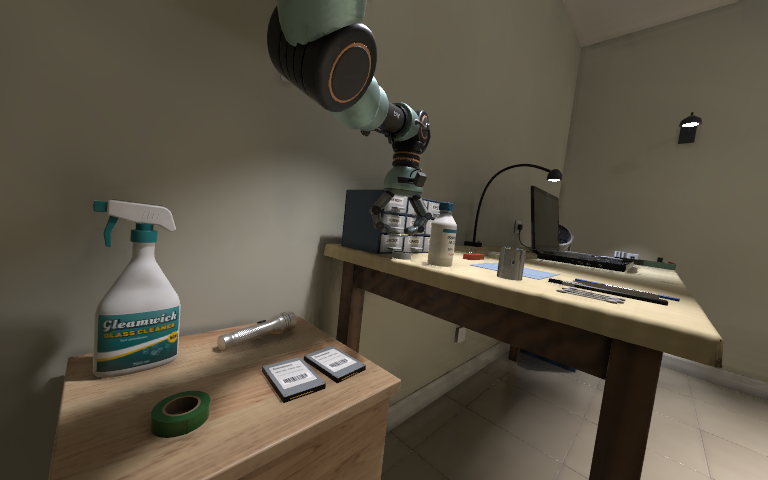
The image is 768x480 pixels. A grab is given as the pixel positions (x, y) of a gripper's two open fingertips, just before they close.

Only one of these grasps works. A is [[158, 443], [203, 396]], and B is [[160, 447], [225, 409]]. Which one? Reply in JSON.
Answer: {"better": "A", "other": "slips"}

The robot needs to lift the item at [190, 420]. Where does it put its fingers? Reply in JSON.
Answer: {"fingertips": [[138, 427], [218, 407]]}

